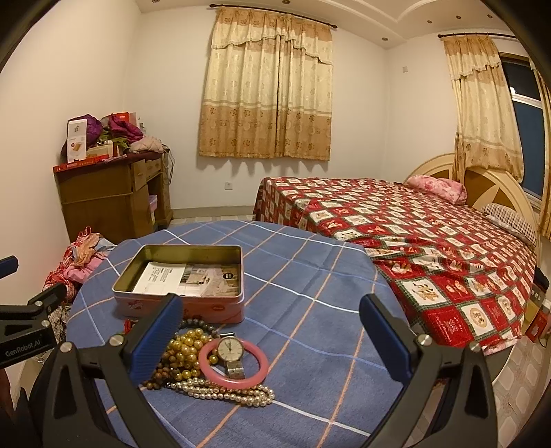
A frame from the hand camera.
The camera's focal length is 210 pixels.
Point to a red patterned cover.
(413, 227)

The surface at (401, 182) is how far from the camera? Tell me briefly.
The depth is 2.307 m.

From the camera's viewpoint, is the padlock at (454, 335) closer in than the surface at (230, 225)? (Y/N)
I'd need a view that shows the padlock, and this one doesn't.

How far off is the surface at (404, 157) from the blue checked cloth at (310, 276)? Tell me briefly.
That's roughly 2.677 m.

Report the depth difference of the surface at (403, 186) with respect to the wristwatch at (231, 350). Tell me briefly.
The surface at (403, 186) sits 1.514 m further back.

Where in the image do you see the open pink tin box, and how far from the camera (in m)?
(217, 310), 0.261 m

